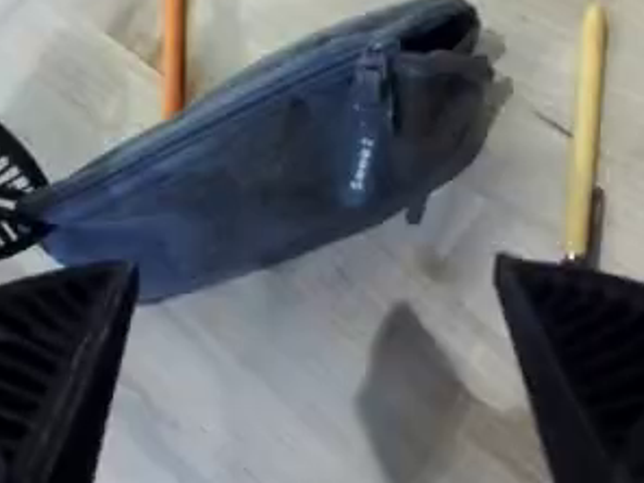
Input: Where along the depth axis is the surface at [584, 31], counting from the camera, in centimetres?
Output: 35.4 centimetres
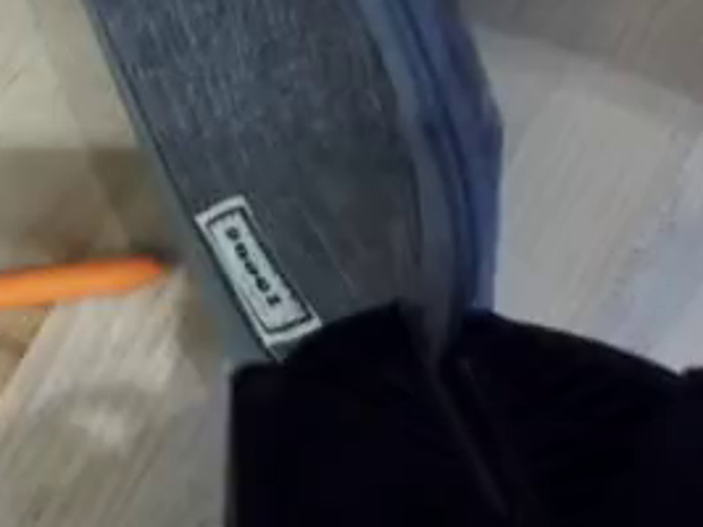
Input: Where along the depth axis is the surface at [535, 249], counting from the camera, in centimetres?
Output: 29.4 centimetres
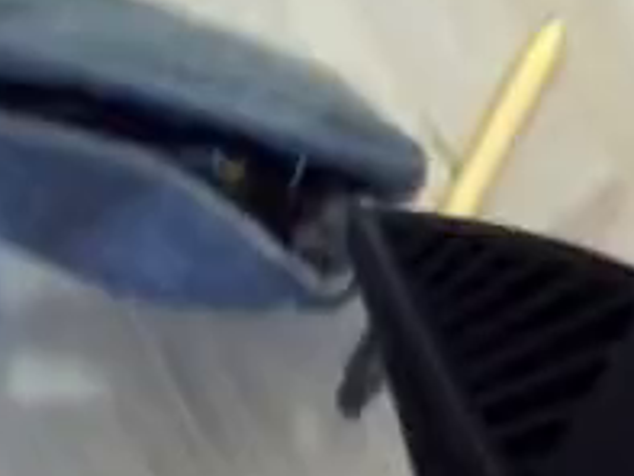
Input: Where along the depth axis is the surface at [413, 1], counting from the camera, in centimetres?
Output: 40.4 centimetres
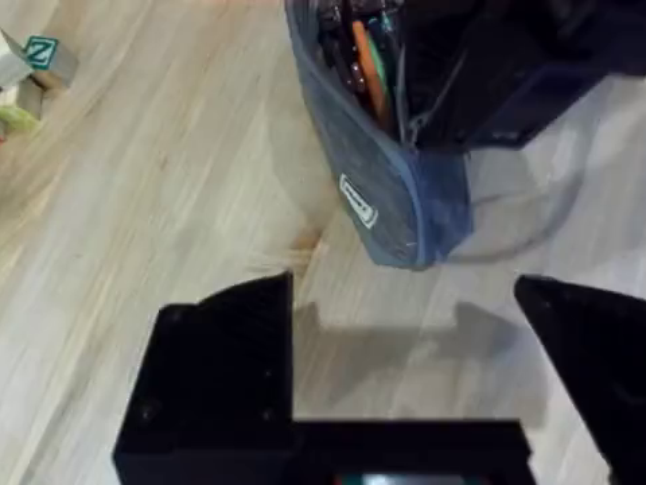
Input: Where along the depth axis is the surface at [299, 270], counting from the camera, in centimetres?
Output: 36.7 centimetres
